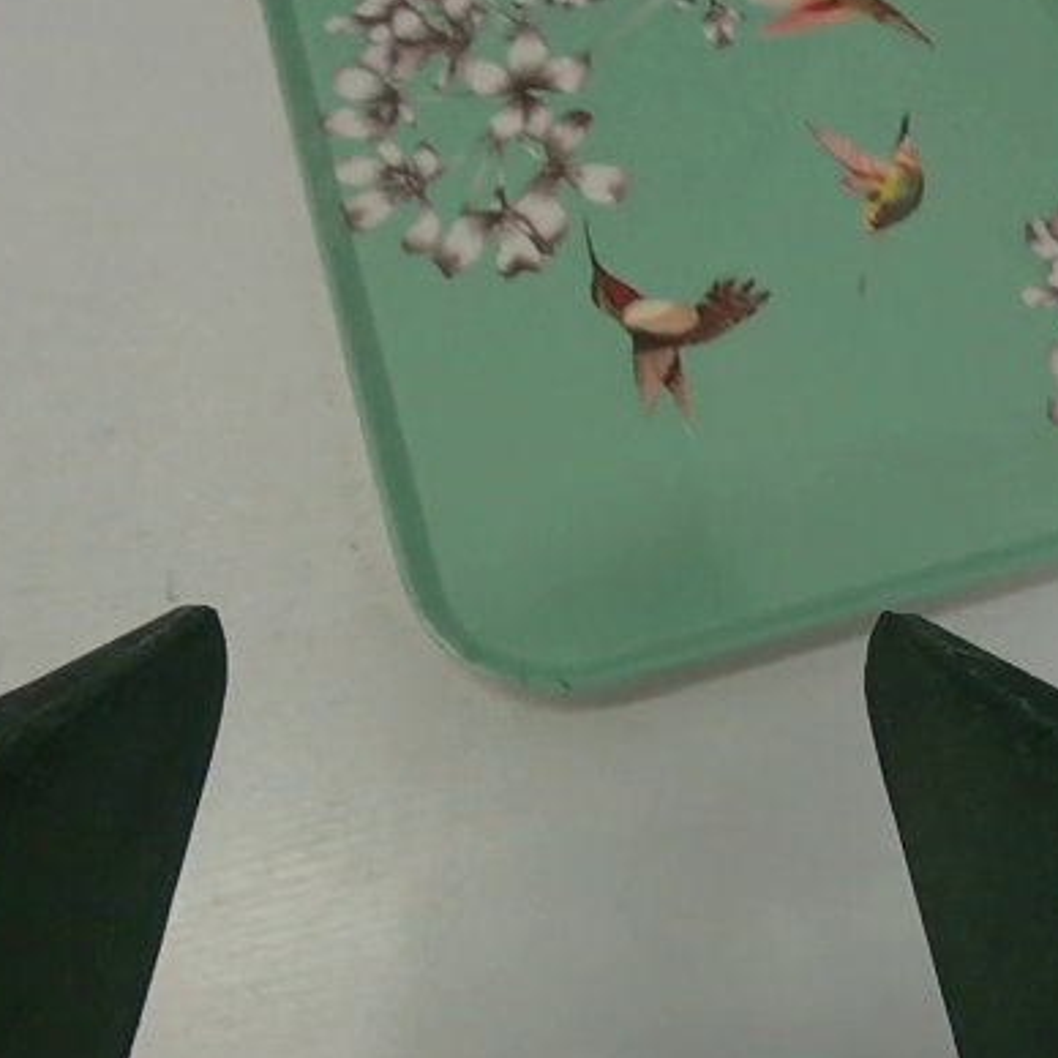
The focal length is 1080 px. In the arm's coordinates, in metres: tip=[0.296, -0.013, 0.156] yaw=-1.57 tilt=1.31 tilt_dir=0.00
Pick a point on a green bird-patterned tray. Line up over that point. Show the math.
Green bird-patterned tray: at (794, 271)
Spot straight below the gripper: (545, 816)
Error right in the picture ≈ 0.083 m
Error up in the picture ≈ 0.179 m
Picture right, in the arm's axes = (cos(yaw), sin(yaw)) = (cos(-1.57), sin(-1.57)) = (0.001, -1.000)
Picture up, in the arm's axes = (-sin(yaw), cos(yaw)) = (1.000, 0.001)
Move = error right × picture right + error up × picture up = 0.083 × (0.001, -1.000) + 0.179 × (1.000, 0.001) = (0.179, -0.083) m
Goal = tip + move = (0.296, -0.013) + (0.179, -0.083) = (0.475, -0.096) m
Distance to move = √(0.179² + (-0.083)²) = 0.197 m
Lined up before the move (within 0.02 m)? 0.197 ≥ 0.02, so no
